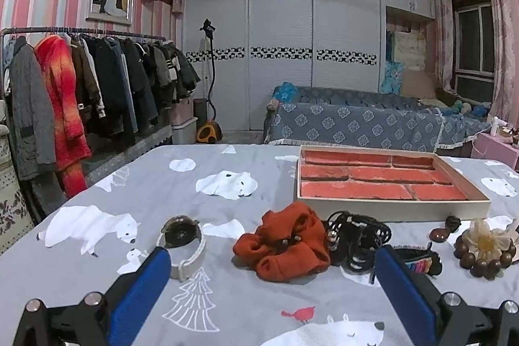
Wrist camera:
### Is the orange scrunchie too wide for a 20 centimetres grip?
No

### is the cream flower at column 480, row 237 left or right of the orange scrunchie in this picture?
right

